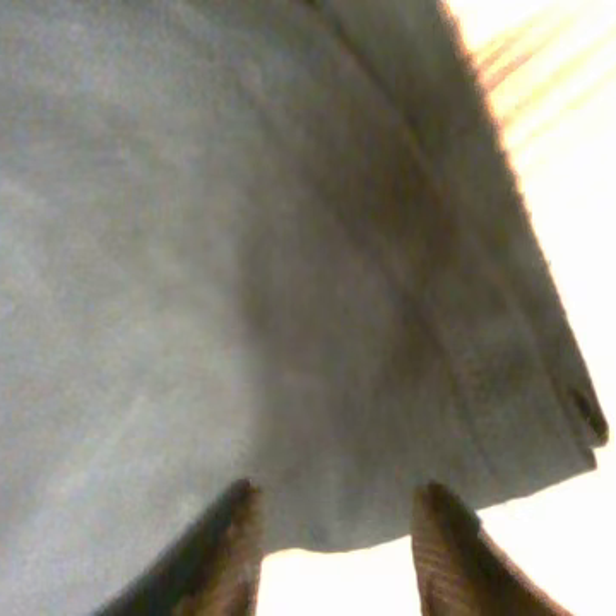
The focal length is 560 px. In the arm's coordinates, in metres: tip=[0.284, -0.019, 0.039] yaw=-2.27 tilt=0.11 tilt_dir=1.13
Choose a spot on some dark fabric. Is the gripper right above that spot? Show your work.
Dark fabric: pixel (166, 283)
Going straight down, the gripper lands at: (356, 367)
Error right in the image ≈ -0.046 m
Error up in the image ≈ 0.020 m
Image right, in the arm's axes = (cos(yaw), sin(yaw)) = (cos(-2.27), sin(-2.27)) = (-0.644, -0.765)
Image up, in the arm's axes = (-sin(yaw), cos(yaw)) = (0.765, -0.644)
Move = error right × image right + error up × image up = -0.046 × (-0.644, -0.765) + 0.020 × (0.765, -0.644) = (0.045, 0.022) m
New position = tip + move = (0.284, -0.019) + (0.045, 0.022) = (0.329, 0.003) m
Length of the move = √(0.045² + 0.022²) = 0.050 m
Lined up (within 0.02 m)? 0.050 ≥ 0.02, so no
